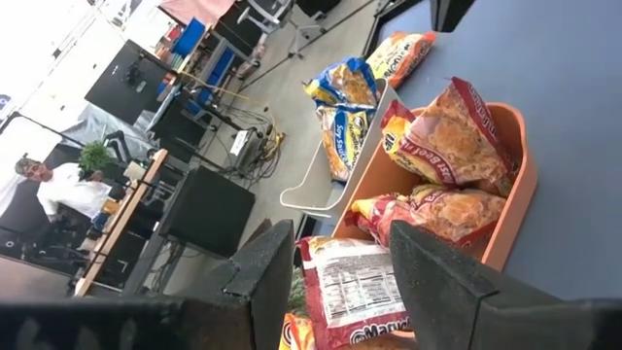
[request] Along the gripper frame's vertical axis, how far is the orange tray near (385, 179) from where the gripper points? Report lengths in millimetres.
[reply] 66 mm down
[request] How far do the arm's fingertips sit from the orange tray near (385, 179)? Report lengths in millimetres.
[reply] Approx. 251 mm
